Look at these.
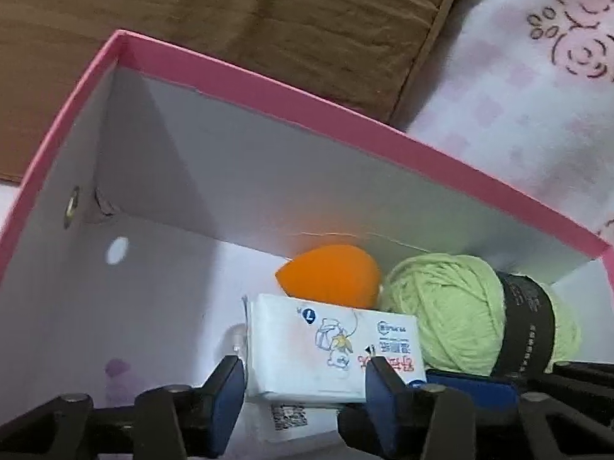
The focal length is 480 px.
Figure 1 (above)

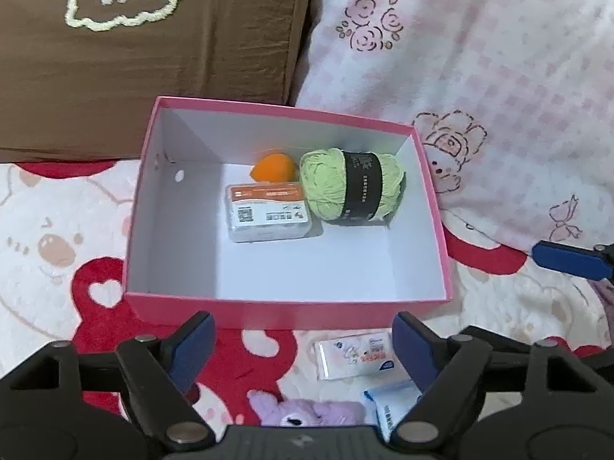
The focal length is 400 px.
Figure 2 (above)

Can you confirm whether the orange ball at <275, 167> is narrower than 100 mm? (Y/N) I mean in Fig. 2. Y.
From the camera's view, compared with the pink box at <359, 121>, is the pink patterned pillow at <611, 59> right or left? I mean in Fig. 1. Right.
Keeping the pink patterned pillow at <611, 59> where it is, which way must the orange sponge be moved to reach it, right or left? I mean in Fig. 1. Right.
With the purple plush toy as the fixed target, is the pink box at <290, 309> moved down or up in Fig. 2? Down.
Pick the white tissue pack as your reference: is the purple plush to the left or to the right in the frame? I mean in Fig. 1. Left.
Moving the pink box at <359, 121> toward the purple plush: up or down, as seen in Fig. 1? Down.
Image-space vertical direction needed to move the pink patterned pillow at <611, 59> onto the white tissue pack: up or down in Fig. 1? Down.
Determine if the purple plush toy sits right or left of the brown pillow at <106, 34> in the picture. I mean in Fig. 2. Right.
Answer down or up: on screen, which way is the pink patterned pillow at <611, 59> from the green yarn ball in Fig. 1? Up.
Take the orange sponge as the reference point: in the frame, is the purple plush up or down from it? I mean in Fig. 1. Down.
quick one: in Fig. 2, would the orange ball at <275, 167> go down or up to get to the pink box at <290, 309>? Down.
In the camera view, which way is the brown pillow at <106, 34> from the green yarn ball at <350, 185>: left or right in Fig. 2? Left.
